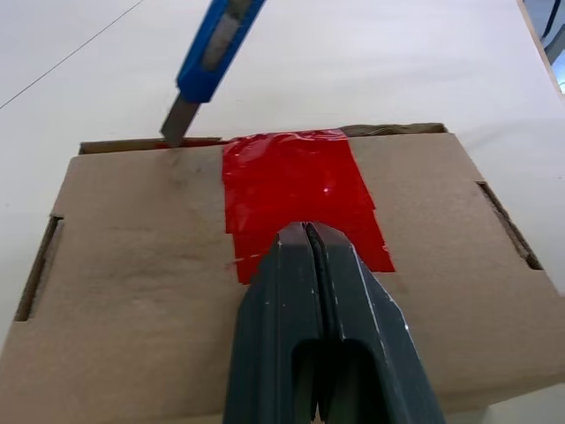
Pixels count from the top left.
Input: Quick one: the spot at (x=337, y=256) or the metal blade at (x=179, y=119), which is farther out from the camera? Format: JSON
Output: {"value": "metal blade at (x=179, y=119)"}
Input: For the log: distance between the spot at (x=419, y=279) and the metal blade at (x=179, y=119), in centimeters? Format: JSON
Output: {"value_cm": 9.9}
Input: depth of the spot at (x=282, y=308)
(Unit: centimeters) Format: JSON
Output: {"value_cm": 6.1}
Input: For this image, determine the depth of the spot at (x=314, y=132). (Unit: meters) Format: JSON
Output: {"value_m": 0.129}
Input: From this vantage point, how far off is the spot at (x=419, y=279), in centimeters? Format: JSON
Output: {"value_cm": 9.9}
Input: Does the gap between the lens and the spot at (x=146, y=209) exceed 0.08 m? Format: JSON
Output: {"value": true}
